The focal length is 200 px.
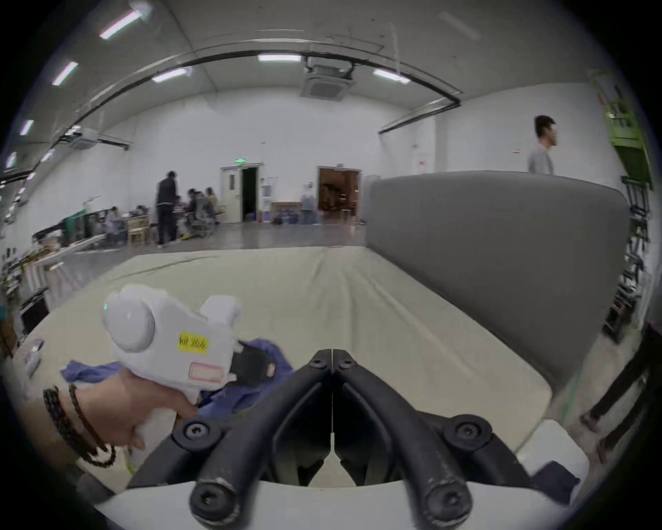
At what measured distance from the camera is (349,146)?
6.33 m

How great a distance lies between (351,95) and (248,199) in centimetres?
561.4

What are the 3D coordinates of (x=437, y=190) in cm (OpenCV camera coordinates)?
(44.0, -30.9, 69.8)

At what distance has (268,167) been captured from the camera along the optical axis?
599.0cm

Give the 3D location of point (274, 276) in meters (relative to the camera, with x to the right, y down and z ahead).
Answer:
(-0.257, 0.052, 0.870)

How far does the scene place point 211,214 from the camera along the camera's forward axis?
14.526 ft

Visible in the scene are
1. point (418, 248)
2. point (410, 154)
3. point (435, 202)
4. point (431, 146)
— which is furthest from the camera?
point (410, 154)

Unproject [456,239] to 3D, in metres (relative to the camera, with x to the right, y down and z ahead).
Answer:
(0.465, -0.097, 0.626)

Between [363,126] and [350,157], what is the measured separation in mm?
1373

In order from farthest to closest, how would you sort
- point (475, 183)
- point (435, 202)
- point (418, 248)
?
1. point (418, 248)
2. point (435, 202)
3. point (475, 183)

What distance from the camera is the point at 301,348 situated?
455mm

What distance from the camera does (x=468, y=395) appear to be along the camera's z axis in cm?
28.7

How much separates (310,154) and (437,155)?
4641mm

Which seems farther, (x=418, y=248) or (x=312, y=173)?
(x=312, y=173)

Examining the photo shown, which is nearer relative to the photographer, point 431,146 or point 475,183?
point 475,183

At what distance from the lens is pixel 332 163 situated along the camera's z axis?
21.141 ft

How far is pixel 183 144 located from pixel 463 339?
27.645ft

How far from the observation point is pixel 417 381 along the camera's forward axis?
13.76 inches

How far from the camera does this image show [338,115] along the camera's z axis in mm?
5781

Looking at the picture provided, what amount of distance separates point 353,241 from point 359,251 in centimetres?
293.8

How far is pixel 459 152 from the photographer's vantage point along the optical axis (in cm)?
509.1

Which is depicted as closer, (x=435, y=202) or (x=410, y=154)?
(x=435, y=202)

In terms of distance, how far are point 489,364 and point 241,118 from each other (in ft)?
26.00
